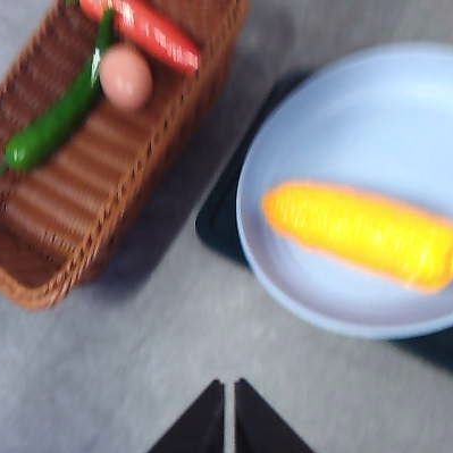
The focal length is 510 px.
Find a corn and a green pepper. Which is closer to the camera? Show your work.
Corn: at (367, 234), depth: about 30.8 cm
Green pepper: at (52, 124), depth: about 45.6 cm
Compare the depths: 30.8 < 45.6
Closer: corn
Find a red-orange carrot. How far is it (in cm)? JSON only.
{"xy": [144, 28], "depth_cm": 43.3}
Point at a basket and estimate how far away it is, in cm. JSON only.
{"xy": [48, 216], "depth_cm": 45.8}
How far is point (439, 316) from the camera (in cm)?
29.8
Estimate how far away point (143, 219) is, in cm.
42.9
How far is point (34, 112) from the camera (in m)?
0.478
